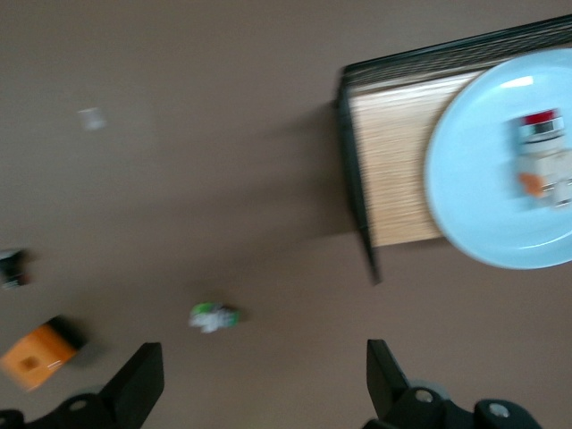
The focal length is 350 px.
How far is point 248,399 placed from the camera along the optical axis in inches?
23.95

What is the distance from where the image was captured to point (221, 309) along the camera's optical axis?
55.0cm

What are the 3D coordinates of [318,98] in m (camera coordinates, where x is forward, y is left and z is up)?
(0.465, -0.040, 0.161)

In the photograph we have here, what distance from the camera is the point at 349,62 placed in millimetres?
448

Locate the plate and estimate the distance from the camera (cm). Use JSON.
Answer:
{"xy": [483, 179], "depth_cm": 30.5}

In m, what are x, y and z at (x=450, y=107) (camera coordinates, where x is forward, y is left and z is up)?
(0.279, -0.132, 0.090)

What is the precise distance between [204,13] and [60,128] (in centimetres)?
27.1

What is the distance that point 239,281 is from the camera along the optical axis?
54.8 centimetres

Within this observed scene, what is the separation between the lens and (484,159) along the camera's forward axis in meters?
0.30

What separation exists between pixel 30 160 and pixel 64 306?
0.25 meters

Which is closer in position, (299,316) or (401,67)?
(401,67)

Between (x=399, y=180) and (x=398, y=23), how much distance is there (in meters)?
0.25

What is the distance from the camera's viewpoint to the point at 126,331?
0.59 metres

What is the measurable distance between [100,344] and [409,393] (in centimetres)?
64.5

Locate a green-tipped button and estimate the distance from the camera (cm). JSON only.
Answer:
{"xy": [214, 315], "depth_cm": 53.2}

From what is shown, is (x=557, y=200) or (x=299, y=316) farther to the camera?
(x=299, y=316)

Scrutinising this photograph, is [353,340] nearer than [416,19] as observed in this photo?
No

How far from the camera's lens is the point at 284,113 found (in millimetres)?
474

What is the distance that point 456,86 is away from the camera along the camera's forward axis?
11.21 inches
